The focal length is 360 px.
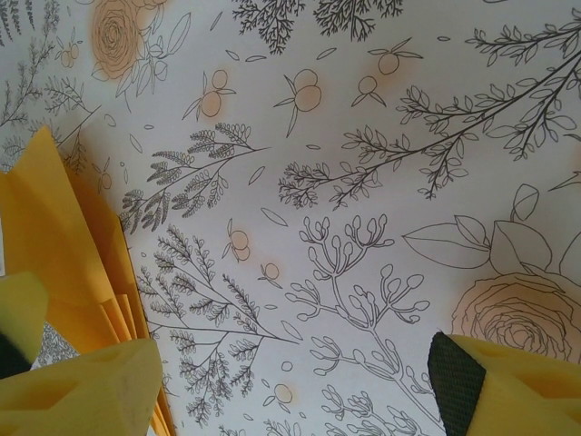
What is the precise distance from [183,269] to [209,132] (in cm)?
6.9

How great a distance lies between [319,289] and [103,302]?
12.9cm

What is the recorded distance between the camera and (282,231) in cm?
14.3

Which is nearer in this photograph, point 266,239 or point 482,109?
point 482,109

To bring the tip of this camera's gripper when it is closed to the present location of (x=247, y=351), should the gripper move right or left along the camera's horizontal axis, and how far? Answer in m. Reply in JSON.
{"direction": "left", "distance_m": 0.022}

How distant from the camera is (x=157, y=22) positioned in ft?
0.538

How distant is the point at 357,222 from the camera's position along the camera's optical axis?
0.126 m

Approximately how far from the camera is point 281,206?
5.59 inches

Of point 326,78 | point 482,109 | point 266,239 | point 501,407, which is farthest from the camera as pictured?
point 266,239

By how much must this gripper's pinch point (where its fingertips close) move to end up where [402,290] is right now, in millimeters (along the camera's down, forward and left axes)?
(-11, 28, -36)

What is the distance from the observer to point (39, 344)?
14.1 centimetres

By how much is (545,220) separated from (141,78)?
0.179 m

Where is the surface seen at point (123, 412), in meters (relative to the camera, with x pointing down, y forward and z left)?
(0.041, 0.073, 0.035)

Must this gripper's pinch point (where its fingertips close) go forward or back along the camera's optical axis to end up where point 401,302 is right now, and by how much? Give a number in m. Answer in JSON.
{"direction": "forward", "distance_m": 0.028}

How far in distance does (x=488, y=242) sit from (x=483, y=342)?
0.034 meters

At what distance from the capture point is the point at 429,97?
0.357 ft

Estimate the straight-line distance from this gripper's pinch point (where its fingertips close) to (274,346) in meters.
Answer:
0.064

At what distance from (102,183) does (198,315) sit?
0.097m

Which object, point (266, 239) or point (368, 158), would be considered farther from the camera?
point (266, 239)

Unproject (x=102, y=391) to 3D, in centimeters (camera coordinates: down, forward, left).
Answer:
(3.2, 6.5, 3.6)

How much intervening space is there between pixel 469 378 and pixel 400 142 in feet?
0.233

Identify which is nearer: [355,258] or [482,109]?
[482,109]

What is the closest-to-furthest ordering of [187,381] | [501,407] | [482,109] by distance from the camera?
[501,407] → [482,109] → [187,381]

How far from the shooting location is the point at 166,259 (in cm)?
18.3

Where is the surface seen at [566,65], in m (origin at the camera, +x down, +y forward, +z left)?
(-0.039, 0.091, -0.071)

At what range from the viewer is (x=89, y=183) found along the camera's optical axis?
8.31 inches

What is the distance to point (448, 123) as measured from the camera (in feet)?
0.351
